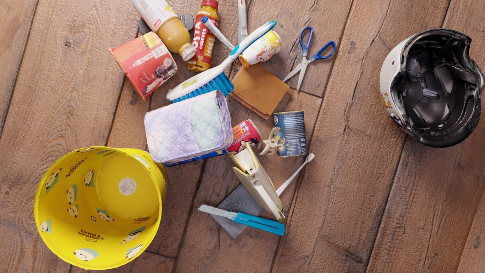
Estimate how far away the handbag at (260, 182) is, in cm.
80.4
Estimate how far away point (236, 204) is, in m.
0.893
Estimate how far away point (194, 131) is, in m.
0.758
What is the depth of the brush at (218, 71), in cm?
81.5
